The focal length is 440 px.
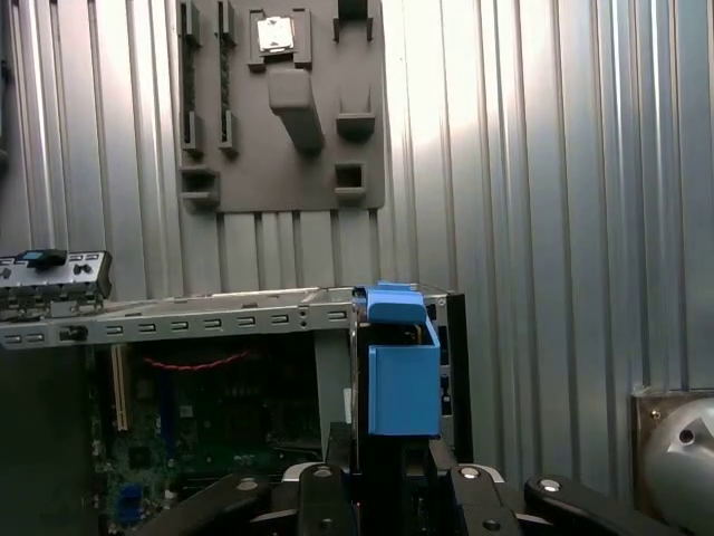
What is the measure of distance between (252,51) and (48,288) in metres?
0.288

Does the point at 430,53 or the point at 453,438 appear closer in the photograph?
the point at 453,438

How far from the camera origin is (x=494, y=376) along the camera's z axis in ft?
1.513

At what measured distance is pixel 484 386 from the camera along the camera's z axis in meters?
0.462

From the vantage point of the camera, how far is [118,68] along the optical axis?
17.84 inches

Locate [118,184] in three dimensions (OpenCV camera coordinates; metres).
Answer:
(-0.249, -0.093, 0.457)

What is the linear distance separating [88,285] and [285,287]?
18.2cm

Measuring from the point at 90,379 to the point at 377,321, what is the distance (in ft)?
1.415

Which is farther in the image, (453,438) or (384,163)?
(384,163)

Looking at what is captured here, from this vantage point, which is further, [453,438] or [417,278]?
[417,278]

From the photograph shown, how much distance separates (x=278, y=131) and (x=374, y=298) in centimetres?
36.5

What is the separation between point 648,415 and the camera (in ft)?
1.482

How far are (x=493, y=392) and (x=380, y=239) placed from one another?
7.84 inches

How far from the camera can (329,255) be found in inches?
18.00

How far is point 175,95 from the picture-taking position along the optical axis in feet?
1.490

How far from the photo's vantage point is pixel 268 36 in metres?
0.432

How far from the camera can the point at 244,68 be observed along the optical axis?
445mm

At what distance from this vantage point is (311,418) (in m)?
0.440

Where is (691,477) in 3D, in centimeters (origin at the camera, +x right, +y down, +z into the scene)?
(31.6, 19.2, 41.3)

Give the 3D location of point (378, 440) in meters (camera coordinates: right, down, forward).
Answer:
(0.006, 0.047, 0.123)

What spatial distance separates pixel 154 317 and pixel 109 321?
30 millimetres
